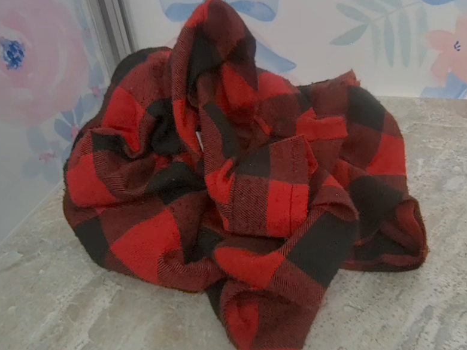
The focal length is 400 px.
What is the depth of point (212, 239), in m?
0.24
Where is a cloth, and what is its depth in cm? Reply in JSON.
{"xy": [237, 177], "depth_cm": 22.2}
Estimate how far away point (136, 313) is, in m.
0.24
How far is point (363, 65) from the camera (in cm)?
46.0
